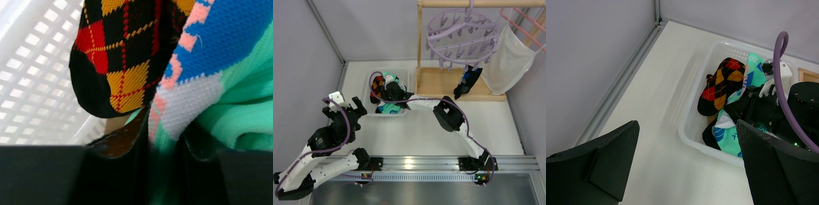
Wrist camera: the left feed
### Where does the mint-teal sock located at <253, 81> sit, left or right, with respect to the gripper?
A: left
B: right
B

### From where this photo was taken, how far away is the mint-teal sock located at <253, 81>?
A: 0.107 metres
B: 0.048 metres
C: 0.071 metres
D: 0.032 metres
A

